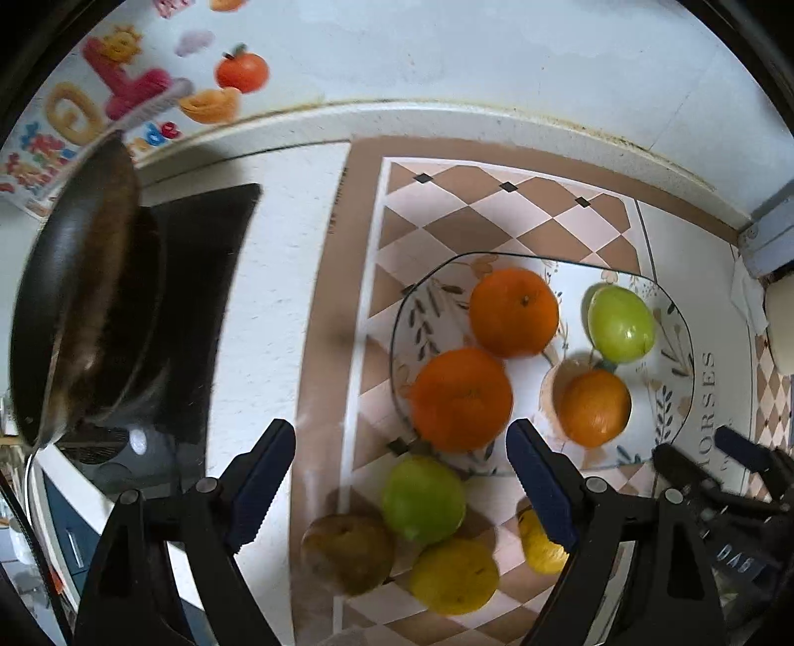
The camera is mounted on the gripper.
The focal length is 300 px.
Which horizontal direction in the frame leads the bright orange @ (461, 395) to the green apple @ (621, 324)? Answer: right
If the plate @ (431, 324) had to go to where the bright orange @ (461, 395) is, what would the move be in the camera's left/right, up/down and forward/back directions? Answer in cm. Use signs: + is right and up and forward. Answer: +1.1, -4.1, -5.7
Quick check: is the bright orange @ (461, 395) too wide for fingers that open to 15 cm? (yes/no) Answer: No.
